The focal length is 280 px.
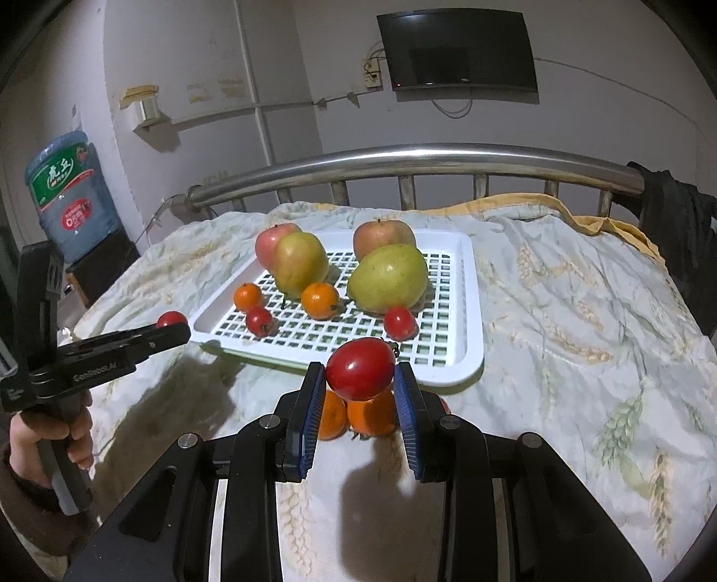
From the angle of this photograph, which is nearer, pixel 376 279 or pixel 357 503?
pixel 357 503

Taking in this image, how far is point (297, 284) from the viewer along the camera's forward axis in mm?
306

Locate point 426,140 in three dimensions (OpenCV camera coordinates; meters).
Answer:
(0.385, -0.863, 1.291)

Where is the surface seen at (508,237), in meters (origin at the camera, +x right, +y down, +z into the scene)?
(0.229, -0.092, 0.363)

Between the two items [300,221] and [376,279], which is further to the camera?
[300,221]

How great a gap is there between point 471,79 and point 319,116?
0.890 metres

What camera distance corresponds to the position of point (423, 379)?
0.616 feet

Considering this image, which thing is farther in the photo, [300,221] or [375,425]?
[300,221]

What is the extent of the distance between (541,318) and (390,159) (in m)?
0.372

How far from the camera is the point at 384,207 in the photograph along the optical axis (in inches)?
63.37

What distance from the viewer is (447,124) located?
47.07 inches

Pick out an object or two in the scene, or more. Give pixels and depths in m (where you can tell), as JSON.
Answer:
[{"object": "white slotted tray", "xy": [471, 314], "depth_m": 0.233}, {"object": "steel bed rail", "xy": [403, 161], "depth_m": 0.450}, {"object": "water jug", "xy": [67, 197]}]

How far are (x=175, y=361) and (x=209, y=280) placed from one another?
0.604 ft

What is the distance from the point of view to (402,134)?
131.6 cm

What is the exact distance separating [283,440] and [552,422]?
203 millimetres

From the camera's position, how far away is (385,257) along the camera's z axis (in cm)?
25.8

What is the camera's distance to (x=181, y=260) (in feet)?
1.569

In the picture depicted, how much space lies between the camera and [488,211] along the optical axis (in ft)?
1.444
